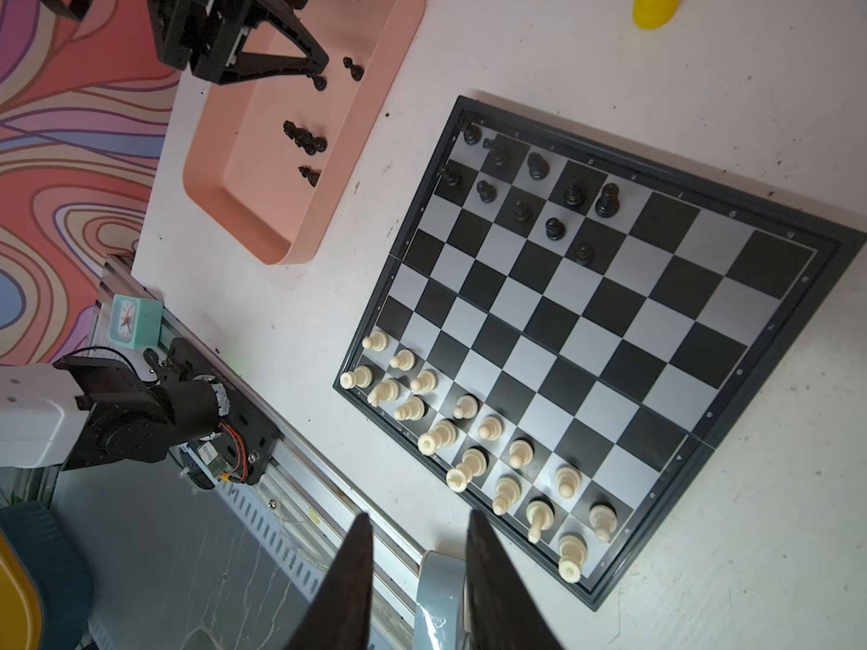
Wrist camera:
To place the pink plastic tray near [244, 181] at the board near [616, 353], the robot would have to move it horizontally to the right in the image.
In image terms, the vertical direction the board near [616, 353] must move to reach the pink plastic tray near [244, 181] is up.
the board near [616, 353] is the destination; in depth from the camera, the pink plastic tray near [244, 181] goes closer
